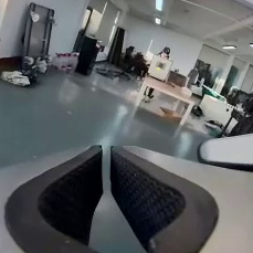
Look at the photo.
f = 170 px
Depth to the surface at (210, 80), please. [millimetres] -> ~6264 mm
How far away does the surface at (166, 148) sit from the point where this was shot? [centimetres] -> ~213.7 cm
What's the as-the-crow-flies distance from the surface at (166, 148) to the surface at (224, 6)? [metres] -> ~3.465 m
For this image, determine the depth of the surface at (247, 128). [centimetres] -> ~210.4 cm
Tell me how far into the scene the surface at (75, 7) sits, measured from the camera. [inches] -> ~121.1 in
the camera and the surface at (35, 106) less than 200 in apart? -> yes
